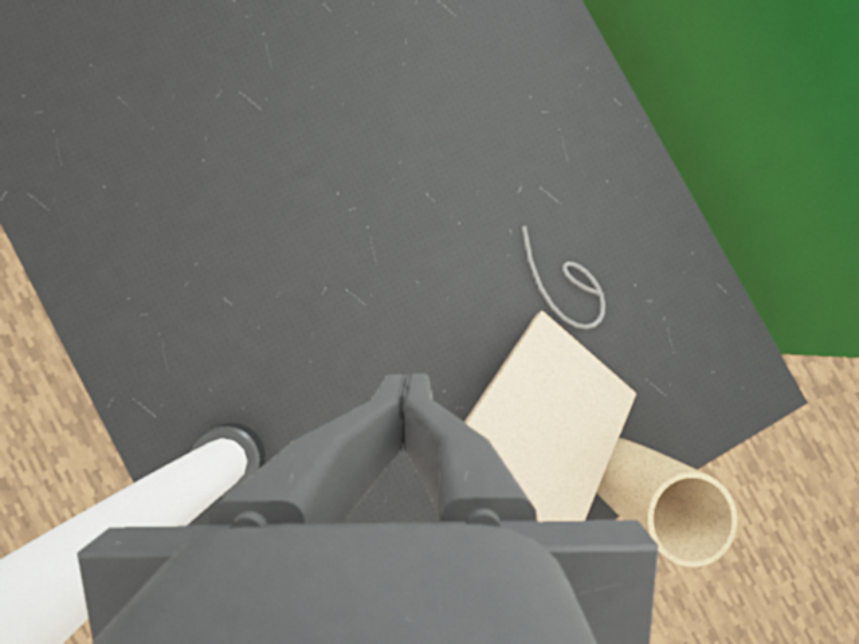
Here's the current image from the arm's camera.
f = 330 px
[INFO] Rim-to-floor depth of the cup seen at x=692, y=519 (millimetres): 122 millimetres
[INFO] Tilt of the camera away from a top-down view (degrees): 4°
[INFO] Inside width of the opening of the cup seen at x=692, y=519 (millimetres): 82 millimetres
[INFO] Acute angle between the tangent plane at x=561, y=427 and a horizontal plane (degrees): 23°
